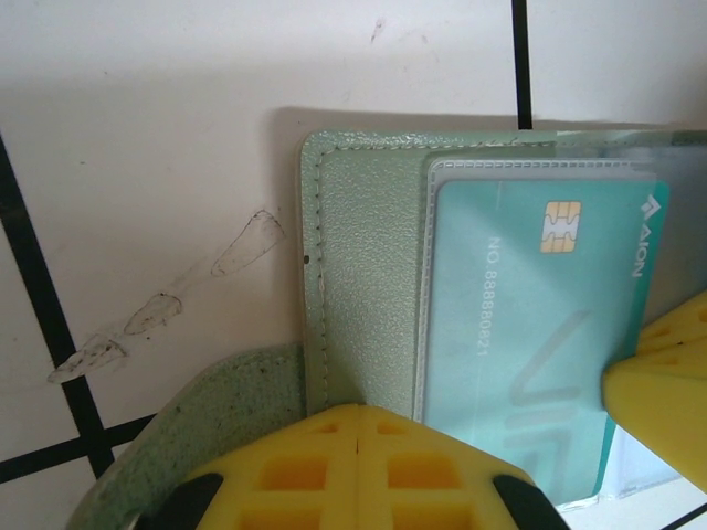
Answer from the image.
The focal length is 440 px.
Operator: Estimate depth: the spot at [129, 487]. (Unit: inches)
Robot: 2.6
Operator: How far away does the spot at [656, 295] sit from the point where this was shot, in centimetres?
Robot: 11.6
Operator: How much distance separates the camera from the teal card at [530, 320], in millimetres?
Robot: 99
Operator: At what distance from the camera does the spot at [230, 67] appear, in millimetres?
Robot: 74
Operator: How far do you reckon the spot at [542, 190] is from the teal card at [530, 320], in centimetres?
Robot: 2.9
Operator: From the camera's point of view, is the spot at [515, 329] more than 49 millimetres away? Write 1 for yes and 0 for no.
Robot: 1
